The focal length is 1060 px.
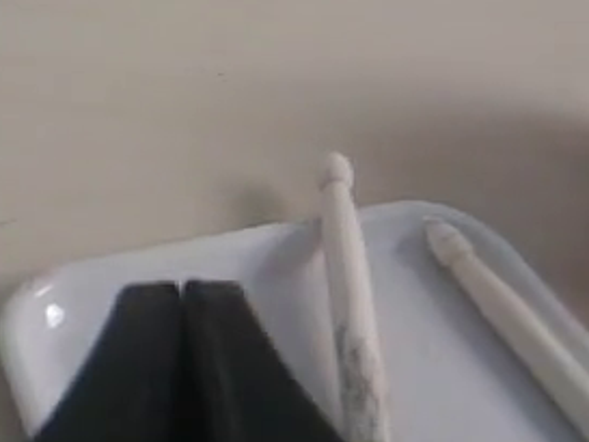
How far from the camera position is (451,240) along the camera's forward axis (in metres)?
0.406

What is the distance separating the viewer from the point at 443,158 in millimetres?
459

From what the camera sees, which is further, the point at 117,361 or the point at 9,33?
the point at 9,33

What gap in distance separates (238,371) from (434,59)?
44.1cm

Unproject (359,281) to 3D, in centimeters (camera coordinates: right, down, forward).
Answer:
(2.1, 2.0, 36.7)

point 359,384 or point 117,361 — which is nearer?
point 117,361

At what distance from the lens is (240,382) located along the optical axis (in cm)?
9.5

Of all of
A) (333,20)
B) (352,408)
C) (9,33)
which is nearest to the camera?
(352,408)

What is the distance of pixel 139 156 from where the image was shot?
1.350 feet

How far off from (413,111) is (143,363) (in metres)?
0.396

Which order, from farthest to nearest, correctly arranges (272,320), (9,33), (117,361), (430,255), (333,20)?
(333,20) > (9,33) > (430,255) > (272,320) > (117,361)

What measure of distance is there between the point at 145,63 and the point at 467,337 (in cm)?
18.1

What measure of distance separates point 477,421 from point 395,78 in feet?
0.637

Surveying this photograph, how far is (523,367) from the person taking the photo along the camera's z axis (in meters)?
0.375

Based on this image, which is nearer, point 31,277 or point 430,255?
point 31,277

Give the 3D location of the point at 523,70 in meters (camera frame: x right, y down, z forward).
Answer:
(0.111, -0.074, 0.531)

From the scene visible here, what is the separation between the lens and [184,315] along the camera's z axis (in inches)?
4.20

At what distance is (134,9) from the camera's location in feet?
1.611

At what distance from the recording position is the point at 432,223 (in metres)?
0.414

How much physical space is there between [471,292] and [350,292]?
54mm

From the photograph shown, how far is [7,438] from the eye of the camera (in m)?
0.306

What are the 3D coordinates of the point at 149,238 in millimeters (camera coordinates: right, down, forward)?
(-51, 6, 380)

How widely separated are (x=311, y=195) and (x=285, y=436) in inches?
13.15
